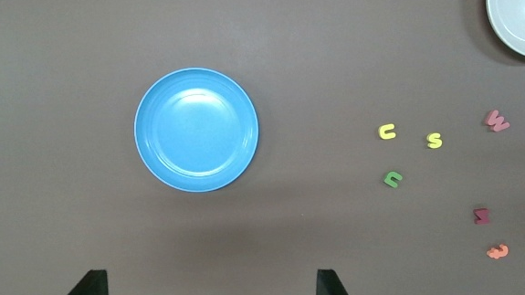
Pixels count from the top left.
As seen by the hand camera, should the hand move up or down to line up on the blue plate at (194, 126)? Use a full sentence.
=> For pointing at the blue plate, the required shift in the wrist image is up.
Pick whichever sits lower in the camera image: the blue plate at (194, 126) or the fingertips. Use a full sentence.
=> The fingertips are lower in the camera image.
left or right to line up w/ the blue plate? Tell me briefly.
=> The blue plate is positioned to the gripper's left.
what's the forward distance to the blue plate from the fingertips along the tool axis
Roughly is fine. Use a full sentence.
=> Along where the gripper points, the separation between its tips and the blue plate is 421 mm.
